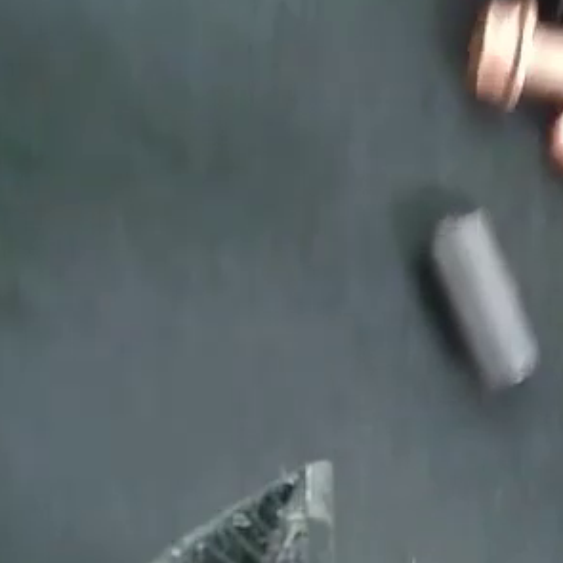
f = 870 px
A ruler laid along the lone sleeve would read about 41 millimetres.
The lone sleeve has a width of 15 millimetres.
Relative to the camera, the lone sleeve sits at a depth of 190 millimetres.
